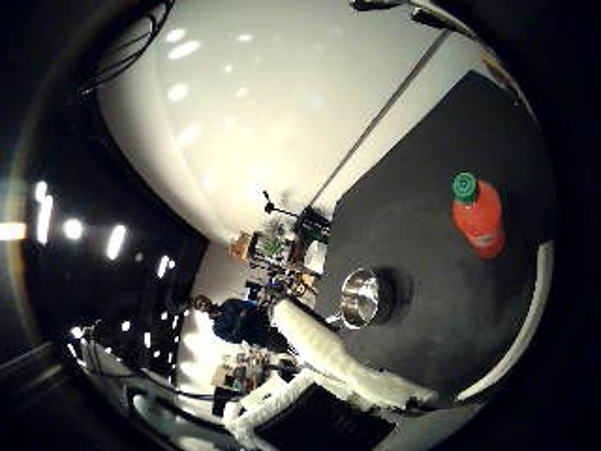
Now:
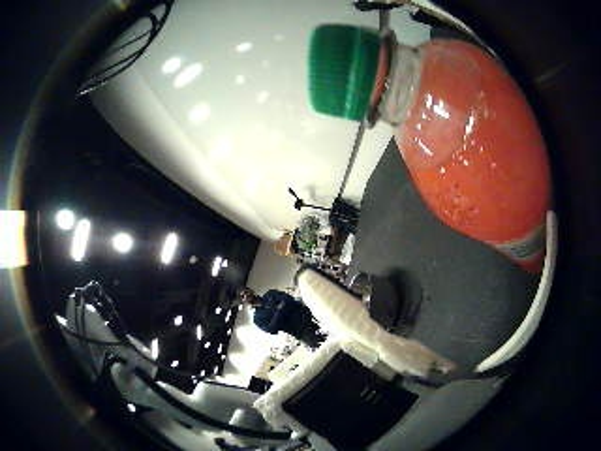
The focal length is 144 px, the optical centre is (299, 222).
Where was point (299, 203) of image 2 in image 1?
[270, 207]
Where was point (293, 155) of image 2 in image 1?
[278, 159]
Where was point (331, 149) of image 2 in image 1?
[317, 162]
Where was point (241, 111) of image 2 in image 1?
[241, 103]
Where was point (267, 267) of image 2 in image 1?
[217, 270]
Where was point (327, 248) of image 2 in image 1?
[291, 255]
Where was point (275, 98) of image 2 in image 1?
[283, 101]
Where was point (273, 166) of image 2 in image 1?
[252, 165]
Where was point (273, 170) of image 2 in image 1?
[250, 169]
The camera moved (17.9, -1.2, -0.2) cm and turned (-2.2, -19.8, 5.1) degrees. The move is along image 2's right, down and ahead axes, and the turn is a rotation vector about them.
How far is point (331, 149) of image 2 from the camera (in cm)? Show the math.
Match in image 1: (317, 162)
Lens distortion: too large to triangulate
Estimated depth ~ 76.6 cm
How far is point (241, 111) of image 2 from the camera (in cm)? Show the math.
Match in image 1: (241, 103)
Lens distortion: too large to triangulate
Estimated depth ~ 65.3 cm
